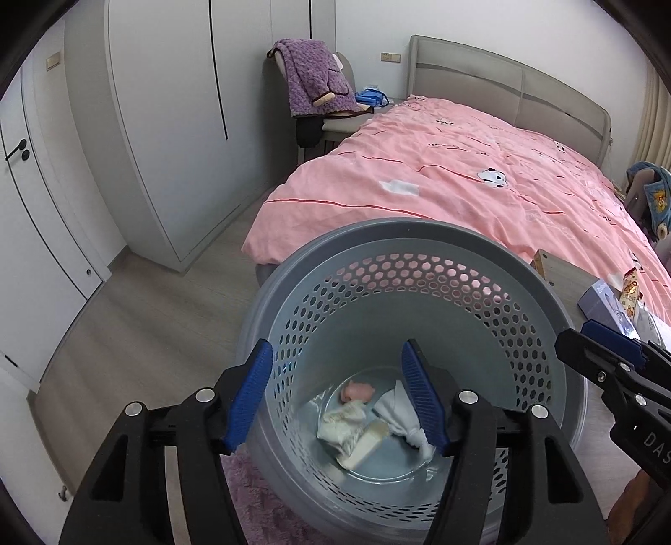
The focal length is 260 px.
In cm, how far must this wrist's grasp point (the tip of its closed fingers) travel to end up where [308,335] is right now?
11.5

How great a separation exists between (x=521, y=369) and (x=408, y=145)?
668mm

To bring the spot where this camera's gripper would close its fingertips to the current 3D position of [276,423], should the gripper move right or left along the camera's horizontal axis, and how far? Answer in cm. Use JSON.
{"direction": "left", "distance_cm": 3.5}

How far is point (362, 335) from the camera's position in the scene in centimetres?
31.5

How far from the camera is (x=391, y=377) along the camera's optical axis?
37.6 centimetres

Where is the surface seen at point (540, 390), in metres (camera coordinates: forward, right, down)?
(0.160, 0.179, 0.092)

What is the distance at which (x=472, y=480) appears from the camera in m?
0.042

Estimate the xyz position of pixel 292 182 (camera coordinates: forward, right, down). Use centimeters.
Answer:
(53.3, -9.9, -22.9)

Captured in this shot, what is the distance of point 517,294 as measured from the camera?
0.202 metres

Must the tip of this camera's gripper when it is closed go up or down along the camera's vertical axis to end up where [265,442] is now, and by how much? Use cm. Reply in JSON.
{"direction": "down", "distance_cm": 4.3}

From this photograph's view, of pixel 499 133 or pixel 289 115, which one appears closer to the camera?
pixel 499 133

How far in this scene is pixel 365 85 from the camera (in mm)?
1790

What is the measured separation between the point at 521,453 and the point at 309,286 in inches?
7.39

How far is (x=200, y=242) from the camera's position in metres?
1.137

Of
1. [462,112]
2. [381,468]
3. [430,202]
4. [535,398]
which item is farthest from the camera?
[462,112]

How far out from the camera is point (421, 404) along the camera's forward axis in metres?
0.086

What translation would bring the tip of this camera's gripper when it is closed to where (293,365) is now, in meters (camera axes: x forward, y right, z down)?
(0.088, -0.038, 0.035)

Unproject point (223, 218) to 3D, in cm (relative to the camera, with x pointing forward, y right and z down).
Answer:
(124.7, -60.1, -35.8)

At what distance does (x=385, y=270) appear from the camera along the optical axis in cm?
25.9

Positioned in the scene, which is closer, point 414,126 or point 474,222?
point 474,222

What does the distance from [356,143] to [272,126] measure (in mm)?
932

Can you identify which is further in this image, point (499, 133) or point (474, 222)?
point (499, 133)

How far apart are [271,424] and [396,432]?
264mm

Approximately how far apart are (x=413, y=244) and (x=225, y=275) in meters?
1.011

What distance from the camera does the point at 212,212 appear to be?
3.796 feet

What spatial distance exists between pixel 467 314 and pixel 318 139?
4.047 feet

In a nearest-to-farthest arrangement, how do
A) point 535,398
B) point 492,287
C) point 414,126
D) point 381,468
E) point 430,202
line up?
point 535,398, point 492,287, point 381,468, point 430,202, point 414,126
